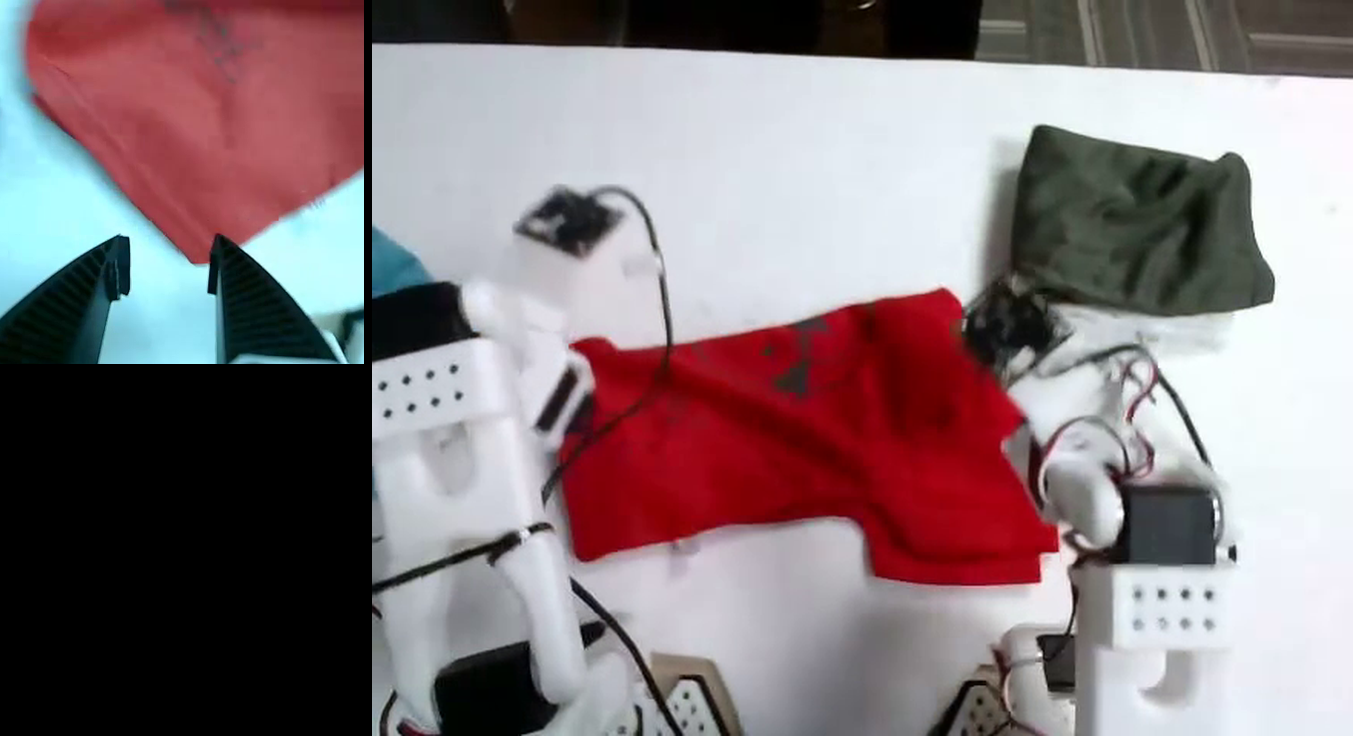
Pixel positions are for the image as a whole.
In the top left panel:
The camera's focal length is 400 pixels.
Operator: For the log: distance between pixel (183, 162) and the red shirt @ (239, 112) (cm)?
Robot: Somewhere around 3.9 centimeters.
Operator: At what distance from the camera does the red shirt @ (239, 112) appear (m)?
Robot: Somewhere near 0.218 meters.
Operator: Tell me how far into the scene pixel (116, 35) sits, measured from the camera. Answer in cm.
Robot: Its depth is about 20.3 centimeters.
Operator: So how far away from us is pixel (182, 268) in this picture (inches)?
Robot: Close to 9.4 inches.
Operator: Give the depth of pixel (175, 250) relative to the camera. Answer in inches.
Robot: Its depth is about 9.3 inches.
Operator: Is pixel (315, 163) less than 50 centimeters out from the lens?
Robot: Yes.
